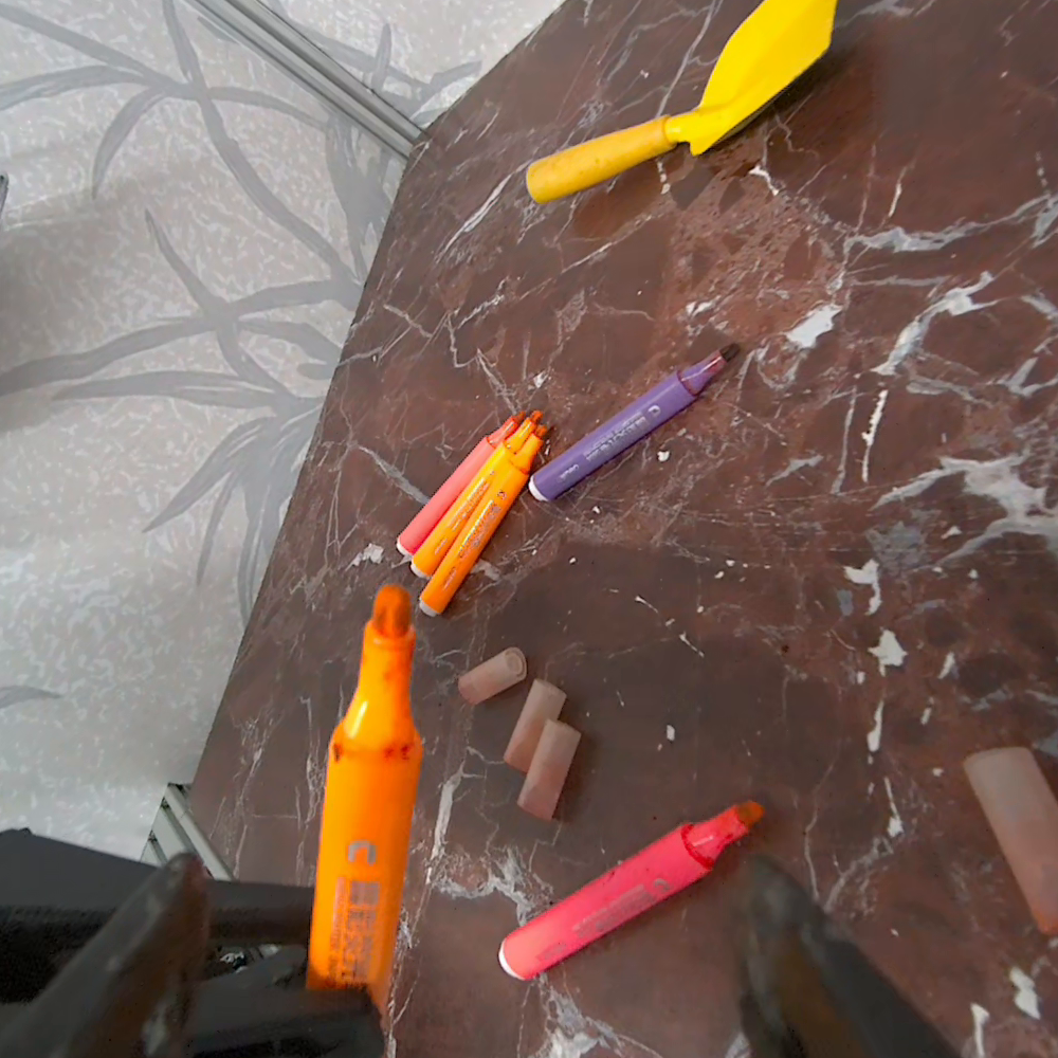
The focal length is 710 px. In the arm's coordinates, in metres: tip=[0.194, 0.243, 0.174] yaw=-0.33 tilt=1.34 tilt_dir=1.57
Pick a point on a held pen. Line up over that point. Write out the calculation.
Held pen: pixel (365, 804)
Spot straight below the gripper: (1007, 988)
Gap right in the picture: about -0.021 m
Gap up in the picture: about 0.015 m
Picture right, in the arm's axes = (cos(yaw), sin(yaw)) = (cos(-0.33), sin(-0.33)) = (0.946, -0.324)
Picture up, in the arm's axes = (-sin(yaw), cos(yaw)) = (0.324, 0.946)
Move = gap right * picture right + gap up * picture up = -0.021 * (0.946, -0.324) + 0.015 * (0.324, 0.946) = (-0.015, 0.021) m
New position = tip + move = (0.194, 0.243) + (-0.015, 0.021) = (0.179, 0.264) m
Distance to move = sqrt((-0.015)^2 + 0.021^2) = 0.026 m
Lined up to begin with (within 0.02 m)? 0.026 >= 0.02, so no
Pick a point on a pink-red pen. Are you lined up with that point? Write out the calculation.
Pink-red pen: pixel (624, 894)
Spot straight below the gripper: (1007, 988)
Gap right in the picture: about -0.102 m
Gap up in the picture: about 0.035 m
Picture right, in the arm's axes = (cos(yaw), sin(yaw)) = (cos(-0.33), sin(-0.33)) = (0.946, -0.324)
Picture up, in the arm's axes = (-sin(yaw), cos(yaw)) = (0.324, 0.946)
Move = gap right * picture right + gap up * picture up = -0.102 * (0.946, -0.324) + 0.035 * (0.324, 0.946) = (-0.085, 0.066) m
New position = tip + move = (0.194, 0.243) + (-0.085, 0.066) = (0.109, 0.309) m
Distance to move = sqrt((-0.085)^2 + 0.066^2) = 0.108 m
Lined up (within 0.02 m)? 0.108 >= 0.02, so no
